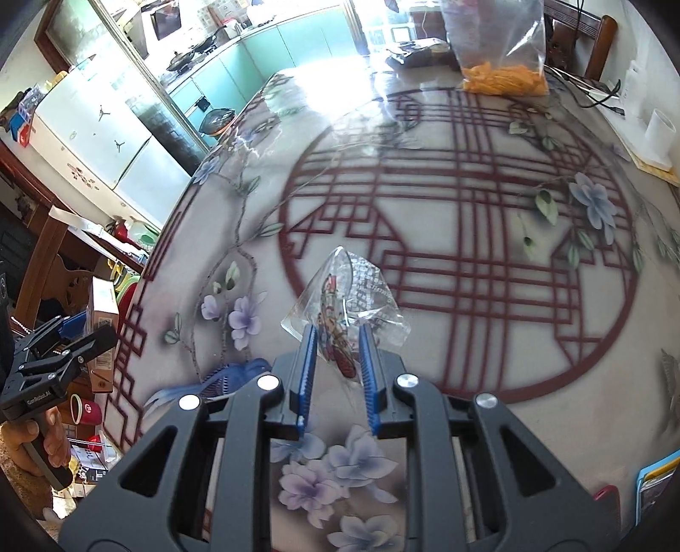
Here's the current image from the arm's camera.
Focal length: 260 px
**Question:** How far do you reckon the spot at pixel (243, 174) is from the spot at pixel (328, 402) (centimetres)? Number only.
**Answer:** 32.0

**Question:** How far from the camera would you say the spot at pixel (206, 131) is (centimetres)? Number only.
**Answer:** 163.6

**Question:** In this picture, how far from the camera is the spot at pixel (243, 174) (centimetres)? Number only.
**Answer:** 34.9

